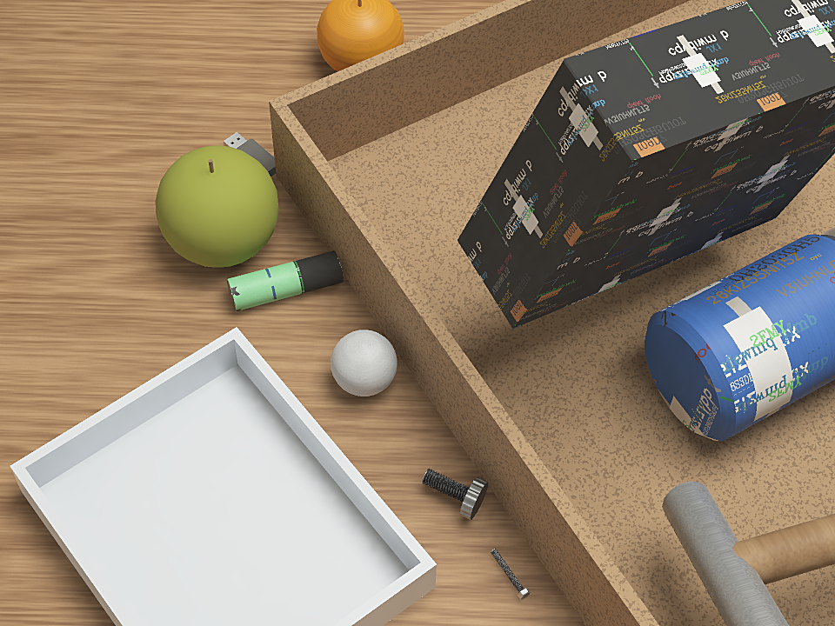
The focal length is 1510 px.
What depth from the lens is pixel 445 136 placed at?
1.022 m

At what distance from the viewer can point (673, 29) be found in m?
0.745

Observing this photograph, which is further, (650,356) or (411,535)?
(650,356)

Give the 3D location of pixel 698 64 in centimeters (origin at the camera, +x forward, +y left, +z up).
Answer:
(73.8, -13.7, 12.1)

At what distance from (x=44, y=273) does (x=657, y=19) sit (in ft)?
1.532

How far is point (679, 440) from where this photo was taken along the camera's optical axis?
89.7cm

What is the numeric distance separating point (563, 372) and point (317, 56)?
0.305m

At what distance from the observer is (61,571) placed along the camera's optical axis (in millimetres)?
848

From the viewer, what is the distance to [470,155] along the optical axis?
3.326ft

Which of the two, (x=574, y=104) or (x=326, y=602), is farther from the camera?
(x=326, y=602)

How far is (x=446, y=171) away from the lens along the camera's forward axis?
39.60 inches

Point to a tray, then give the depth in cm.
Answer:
(222, 506), 86.8 cm

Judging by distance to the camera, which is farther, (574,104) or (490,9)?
(490,9)

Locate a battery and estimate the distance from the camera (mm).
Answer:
(284, 280), 936 mm

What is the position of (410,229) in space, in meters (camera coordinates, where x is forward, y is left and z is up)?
(0.979, 0.005, 0.054)

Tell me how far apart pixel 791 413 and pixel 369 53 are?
36.5cm

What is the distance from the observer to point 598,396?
913mm

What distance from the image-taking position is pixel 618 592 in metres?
0.766

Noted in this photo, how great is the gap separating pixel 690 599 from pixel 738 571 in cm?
9.0
